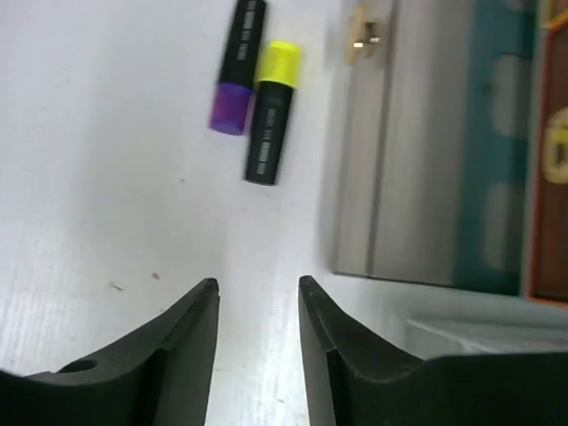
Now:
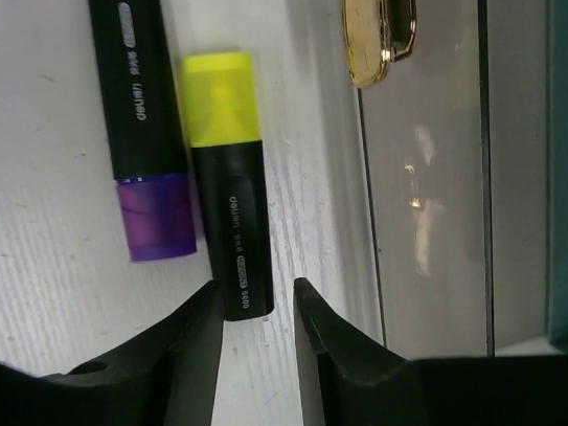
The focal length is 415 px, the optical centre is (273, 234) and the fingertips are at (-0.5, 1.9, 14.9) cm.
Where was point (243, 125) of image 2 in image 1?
[287, 78]
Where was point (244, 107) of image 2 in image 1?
[290, 69]
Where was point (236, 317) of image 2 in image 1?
[252, 178]
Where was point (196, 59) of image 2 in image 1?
[274, 42]
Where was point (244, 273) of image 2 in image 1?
[266, 153]
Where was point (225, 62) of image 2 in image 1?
[287, 46]
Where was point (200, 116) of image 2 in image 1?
[268, 67]
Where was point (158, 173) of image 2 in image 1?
[238, 84]
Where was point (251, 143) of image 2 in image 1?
[288, 89]
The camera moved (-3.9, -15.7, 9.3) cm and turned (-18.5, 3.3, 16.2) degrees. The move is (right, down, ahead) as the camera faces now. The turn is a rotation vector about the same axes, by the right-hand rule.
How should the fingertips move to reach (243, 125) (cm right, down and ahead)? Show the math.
Same point in image 1: (287, 78)
Lens distortion: small
Corrected for the turn = (287, 78) rotated by (18.5, -3.3, -16.2) degrees = (189, -95)
Parallax in y = -95 - 125 = -220 px
Pixels from centre = -95 - 234 = -329 px
Depth = (focal length * move down - pixels from centre * move ahead) / parallax = (415 * (-15.7) - (-329) * 9.3) / (-220) = (-6515.5 - (-3059.7)) / (-220) = -3455.8 / (-220) = 15.7 cm
Right of the camera = (x - centre x) * depth / focal length = (243 - 273) * 15.7 / 415 = -1.1 cm
Down from the camera = (y - centre y) * depth / focal length = (125 - 234) * 15.7 / 415 = -4.1 cm
From the fingertips = (right, down, depth) - fingertips = (-1.1, -4.1, 15.7) - (-0.5, 1.9, 14.9) = (-0.6, -6.0, 0.8) cm
Between the fingers? no
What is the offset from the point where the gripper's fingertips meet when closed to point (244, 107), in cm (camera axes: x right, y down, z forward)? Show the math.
Same point in image 1: (290, 69)
Lens distortion: small
Corrected for the turn = (290, 69) rotated by (18.5, -3.3, -16.2) degrees = (189, -109)
Parallax in y = -109 - 107 = -216 px
Pixels from centre = -109 - 234 = -343 px
Depth = (focal length * move down - pixels from centre * move ahead) / parallax = (415 * (-15.7) - (-343) * 9.3) / (-216) = (-6515.5 - (-3189.9)) / (-216) = -3325.6 / (-216) = 15.4 cm
Right of the camera = (x - centre x) * depth / focal length = (244 - 273) * 15.4 / 415 = -1.1 cm
Down from the camera = (y - centre y) * depth / focal length = (107 - 234) * 15.4 / 415 = -4.7 cm
From the fingertips = (right, down, depth) - fingertips = (-1.1, -4.7, 15.4) - (-0.5, 1.9, 14.9) = (-0.6, -6.6, 0.5) cm
Between the fingers? no
